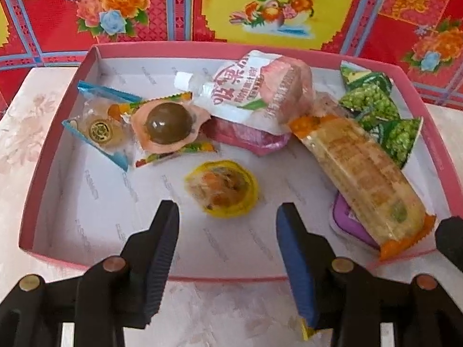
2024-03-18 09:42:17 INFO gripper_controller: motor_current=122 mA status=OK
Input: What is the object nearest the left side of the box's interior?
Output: It is a small wrapped item in clear and blue packaging with a round, brownish centre.
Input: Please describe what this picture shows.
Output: The picture shows a shallow, pink-rimmed box holding an assortment of individually wrapped snacks and sweets on a pale patterned surface, with dark gripper fingers in the foreground.
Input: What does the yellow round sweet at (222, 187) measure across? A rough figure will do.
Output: ~3 cm
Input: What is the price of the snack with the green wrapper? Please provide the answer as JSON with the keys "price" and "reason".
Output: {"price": null, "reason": "The price cannot be determined from the photo."}
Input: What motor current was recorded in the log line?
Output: 122 mA
